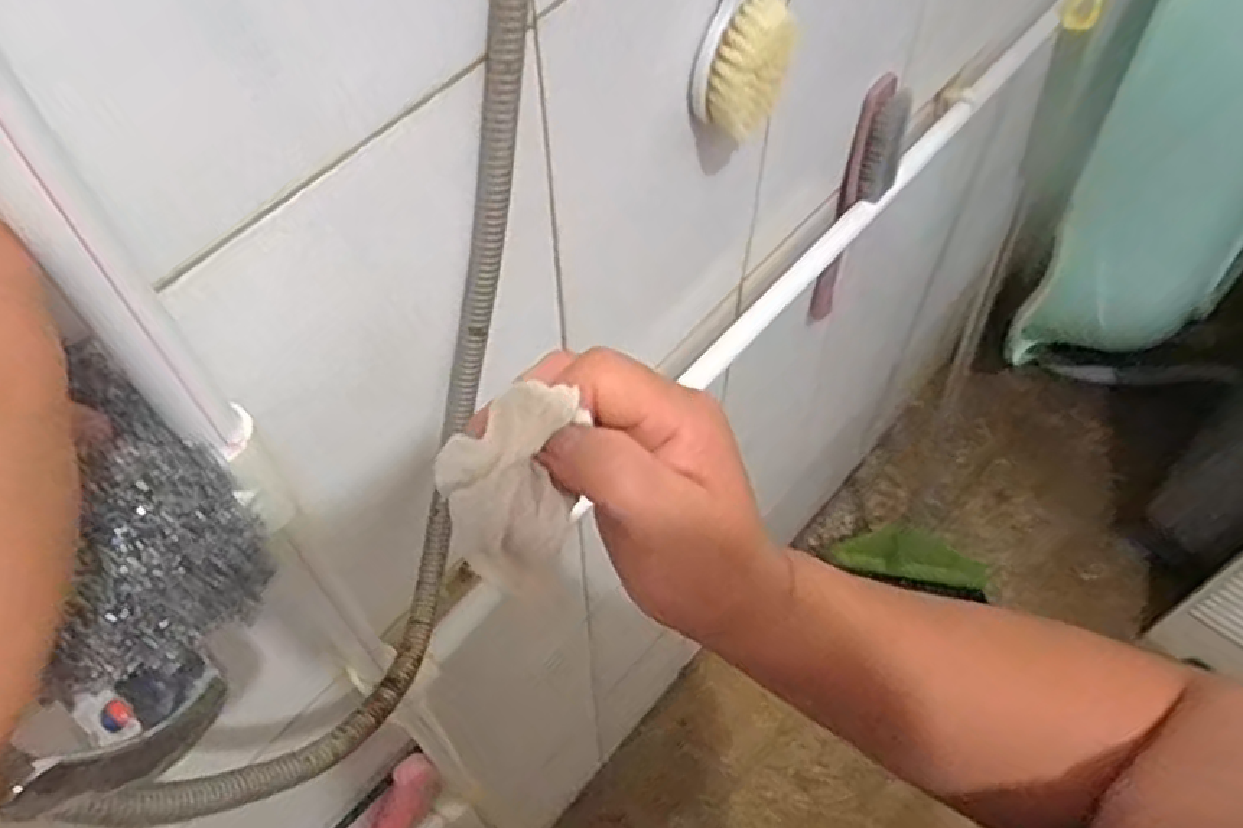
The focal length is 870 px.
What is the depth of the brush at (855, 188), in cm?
73.8
